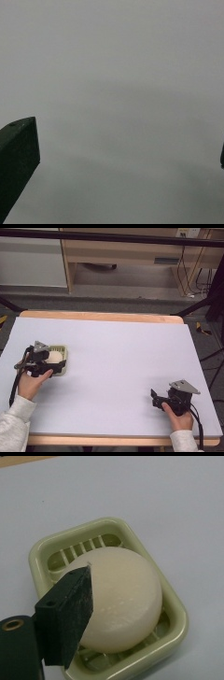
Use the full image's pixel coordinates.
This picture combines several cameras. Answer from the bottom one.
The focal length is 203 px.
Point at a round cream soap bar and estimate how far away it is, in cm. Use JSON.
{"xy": [119, 596], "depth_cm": 12.9}
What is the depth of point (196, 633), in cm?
15.9
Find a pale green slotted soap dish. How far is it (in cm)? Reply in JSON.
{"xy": [175, 609], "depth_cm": 13.6}
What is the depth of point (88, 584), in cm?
8.9
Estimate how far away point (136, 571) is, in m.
0.140
